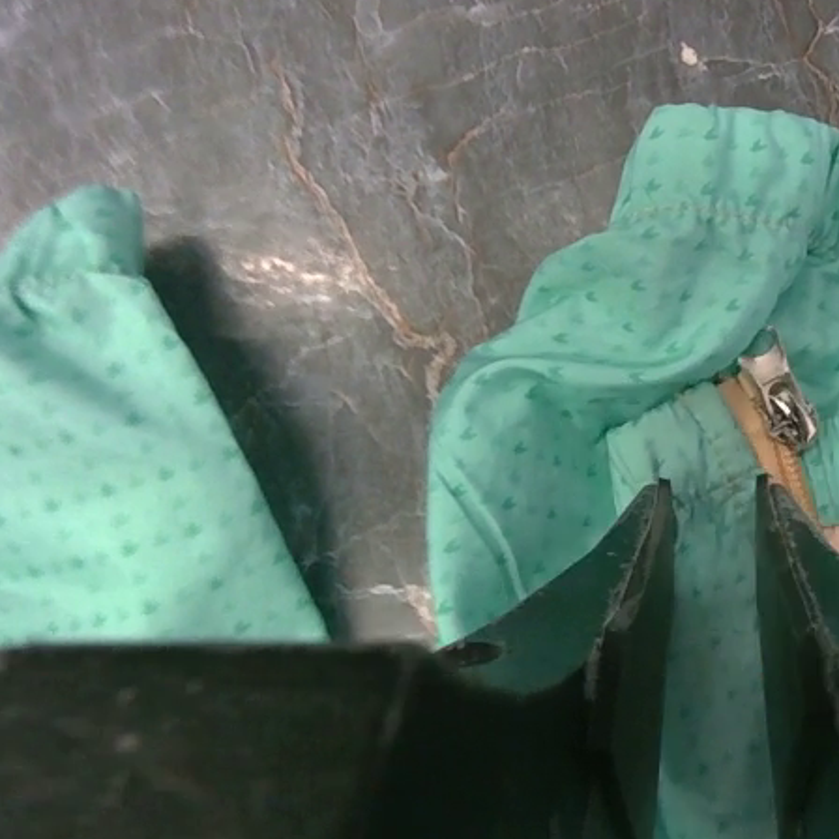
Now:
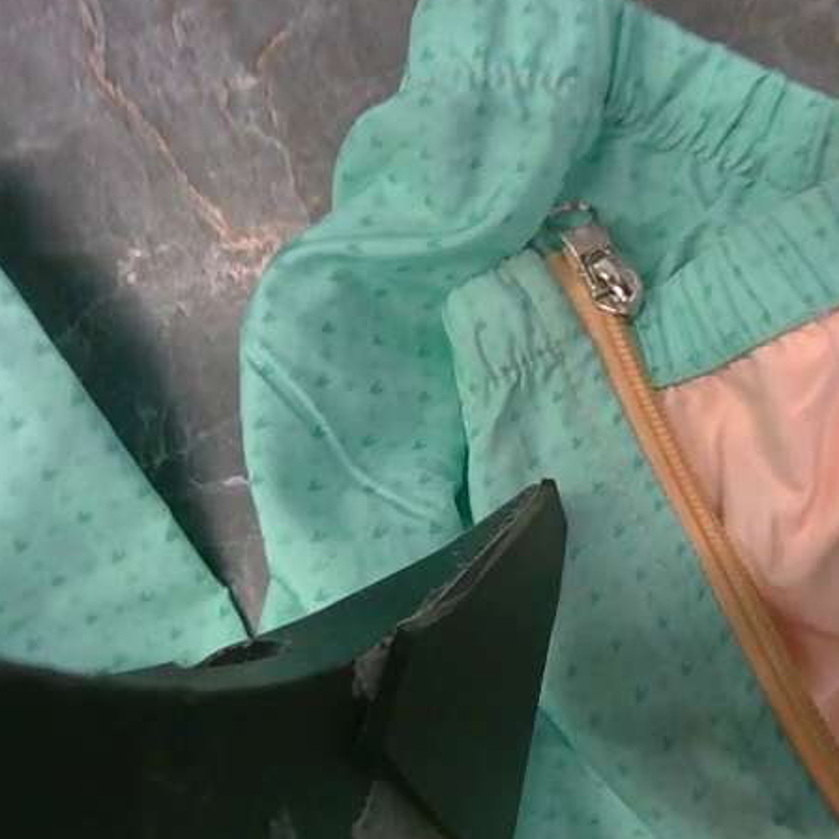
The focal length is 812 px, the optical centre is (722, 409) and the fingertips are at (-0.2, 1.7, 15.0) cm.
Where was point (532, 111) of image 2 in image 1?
[752, 250]
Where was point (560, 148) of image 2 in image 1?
[772, 288]
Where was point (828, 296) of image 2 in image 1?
out of view
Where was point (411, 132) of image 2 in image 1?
[628, 263]
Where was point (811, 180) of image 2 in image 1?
out of view
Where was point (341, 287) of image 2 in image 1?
[534, 406]
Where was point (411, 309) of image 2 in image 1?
[586, 428]
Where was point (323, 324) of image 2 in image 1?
[514, 445]
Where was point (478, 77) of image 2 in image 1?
[704, 214]
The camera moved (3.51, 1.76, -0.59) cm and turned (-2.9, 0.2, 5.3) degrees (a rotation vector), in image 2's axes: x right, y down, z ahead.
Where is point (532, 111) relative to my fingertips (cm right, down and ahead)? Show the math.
Match in image 1: (752, 250)
Lens distortion: small
Corrected for the turn = (752, 250) rotated by (2.9, -0.2, -5.3) degrees = (733, 205)
Disparity in x = 733 − 532 = 201 px
Pixels from centre = 733 − 722 = 11 px
Depth = (focal length × move right − pixels from centre × move ahead) ÷ disparity = (812 × 3.51 − 11 × (-0.59)) ÷ 201 = (2850.12 − (-6.49)) ÷ 201 = 2856.61 ÷ 201 = 14.2 cm
Right of the camera = (x − centre x) × depth ÷ focal length = (532 − 722) × 14.2 ÷ 812 = -3.3 cm
Down from the camera = (y − centre y) × depth ÷ focal length = (111 − 409) × 14.2 ÷ 812 = -5.2 cm
From the fingertips = (right, down, depth) − fingertips = (-3.3, -5.2, 14.2) − (-0.2, 1.7, 15.0) = (-3.1, -6.9, -0.8) cm
Would the fingertips close on that exact spot? no
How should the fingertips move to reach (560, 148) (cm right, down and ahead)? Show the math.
Match in image 1: (772, 288)
Lens distortion: small
Corrected for the turn = (772, 288) rotated by (2.9, -0.2, -5.3) degrees = (756, 242)
Disparity in x = 756 − 560 = 196 px
Pixels from centre = 756 − 722 = 34 px
Depth = (focal length × move right − pixels from centre × move ahead) ÷ disparity = (812 × 3.51 − 34 × (-0.59)) ÷ 196 = (2850.12 − (-20.06)) ÷ 196 = 2870.18 ÷ 196 = 14.6 cm
Right of the camera = (x − centre x) × depth ÷ focal length = (560 − 722) × 14.6 ÷ 812 = -2.9 cm
Down from the camera = (y − centre y) × depth ÷ focal length = (148 − 409) × 14.6 ÷ 812 = -4.7 cm
From the fingertips = (right, down, depth) − fingertips = (-2.9, -4.7, 14.6) − (-0.2, 1.7, 15.0) = (-2.7, -6.4, -0.4) cm
Would the fingertips close on that exact spot? no
